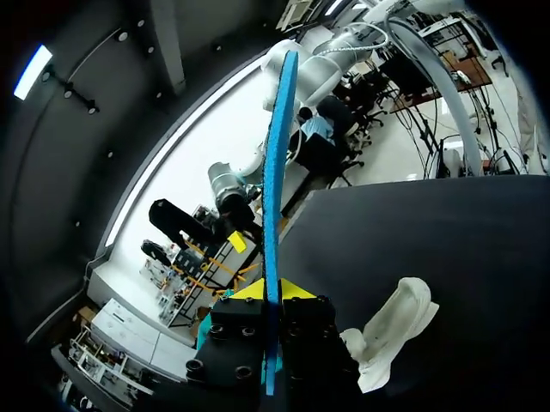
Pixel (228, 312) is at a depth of 0.07 m.
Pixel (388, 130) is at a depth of 2.20 m.
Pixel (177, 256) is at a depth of 2.53 m.
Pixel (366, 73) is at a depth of 2.73 m.
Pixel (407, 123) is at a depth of 1.82 m.
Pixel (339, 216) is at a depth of 0.71 m.
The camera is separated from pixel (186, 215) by 2.08 m.
